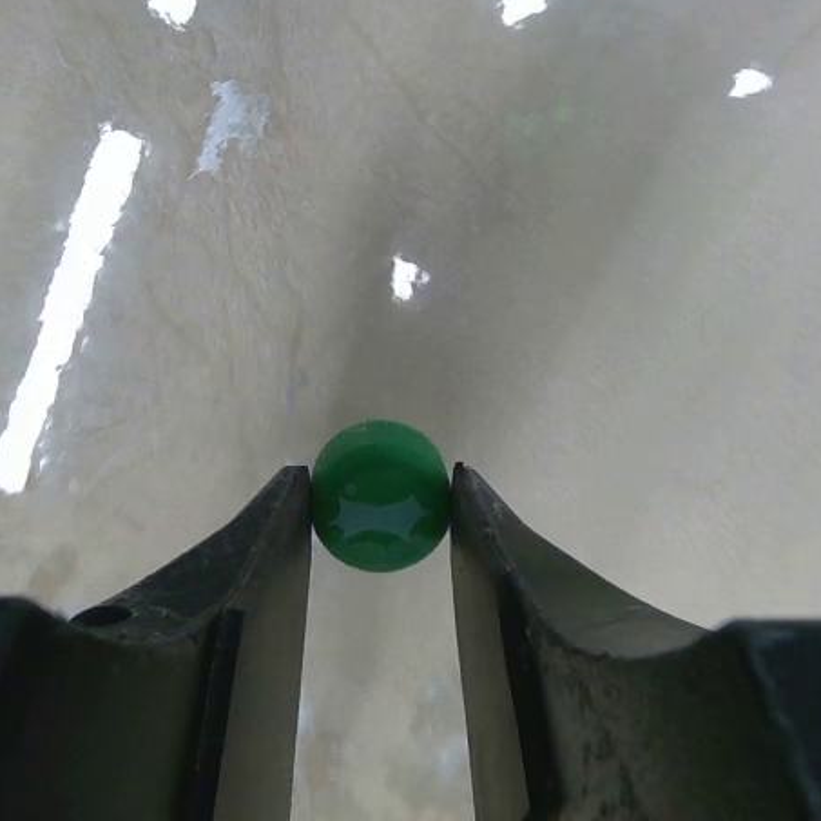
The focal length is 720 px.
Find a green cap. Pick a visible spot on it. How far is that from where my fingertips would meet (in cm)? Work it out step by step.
Where the fingertips would meet: pixel (381, 482), depth ≈ 14.9 cm
Green cap: pixel (379, 475), depth ≈ 14.2 cm
Ahead = object depth - fingertip depth = 14.2 - 14.9 = -0.7 cm
Right of the fingertips ≈ 0.0 cm
Down from the fingertips ≈ -0.2 cm
Total distance = √(ahead² + right² + down²) = √((-0.7)² + 0.0² + (-0.2)²) = 0.7 cm
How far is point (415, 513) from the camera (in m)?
0.145
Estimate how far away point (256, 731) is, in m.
0.086
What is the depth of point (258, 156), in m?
0.160
